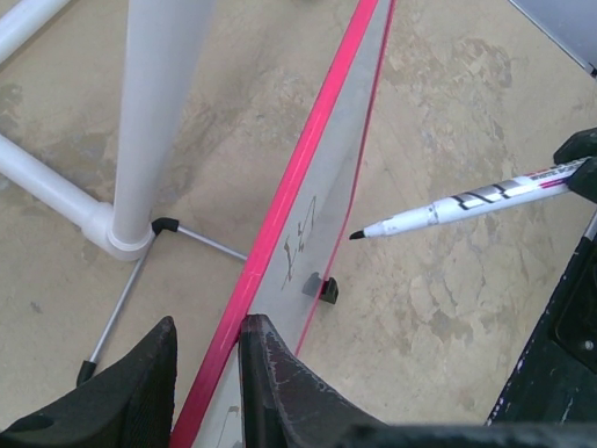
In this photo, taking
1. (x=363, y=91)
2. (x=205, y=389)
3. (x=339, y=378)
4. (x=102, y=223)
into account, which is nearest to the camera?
(x=205, y=389)

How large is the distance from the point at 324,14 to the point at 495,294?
1.124ft

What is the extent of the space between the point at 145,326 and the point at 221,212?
12.0cm

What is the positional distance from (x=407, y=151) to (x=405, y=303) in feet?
0.52

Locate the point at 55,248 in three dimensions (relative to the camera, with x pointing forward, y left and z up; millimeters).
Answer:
(382, 197, -20)

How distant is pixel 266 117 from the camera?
48.6 centimetres

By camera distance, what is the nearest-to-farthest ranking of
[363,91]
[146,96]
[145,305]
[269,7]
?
[146,96] → [363,91] → [145,305] → [269,7]

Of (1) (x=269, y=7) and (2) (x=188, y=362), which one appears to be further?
(1) (x=269, y=7)

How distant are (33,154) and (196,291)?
7.05 inches

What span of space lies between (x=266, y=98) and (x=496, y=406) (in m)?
0.37

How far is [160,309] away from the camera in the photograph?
0.40 meters

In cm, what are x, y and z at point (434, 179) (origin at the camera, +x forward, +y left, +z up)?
(53.5, -13.8, 4.6)

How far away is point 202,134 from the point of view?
45.7 centimetres

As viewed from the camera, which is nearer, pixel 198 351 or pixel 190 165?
pixel 198 351

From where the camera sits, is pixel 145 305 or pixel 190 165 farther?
pixel 190 165

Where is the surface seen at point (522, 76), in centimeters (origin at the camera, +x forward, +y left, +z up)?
(62.6, -26.2, 17.5)

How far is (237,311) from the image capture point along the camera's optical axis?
139 millimetres

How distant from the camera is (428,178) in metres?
0.53

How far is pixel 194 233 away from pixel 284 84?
18.5 cm

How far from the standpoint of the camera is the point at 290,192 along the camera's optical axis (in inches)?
6.17

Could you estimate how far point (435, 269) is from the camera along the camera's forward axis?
19.81 inches

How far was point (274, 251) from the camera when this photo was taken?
15.1 centimetres

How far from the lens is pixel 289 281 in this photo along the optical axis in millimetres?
197
